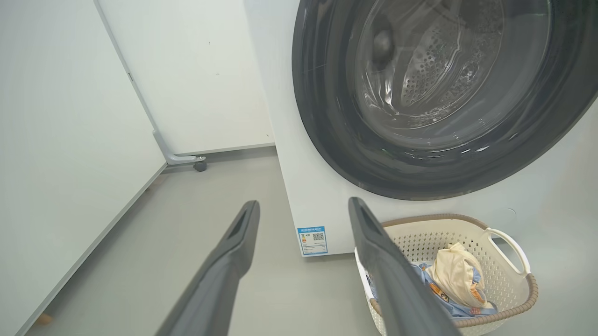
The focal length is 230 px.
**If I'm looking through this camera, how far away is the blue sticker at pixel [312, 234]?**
556 mm

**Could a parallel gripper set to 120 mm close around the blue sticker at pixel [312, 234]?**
Yes

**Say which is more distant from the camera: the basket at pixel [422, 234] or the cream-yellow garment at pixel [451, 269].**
The basket

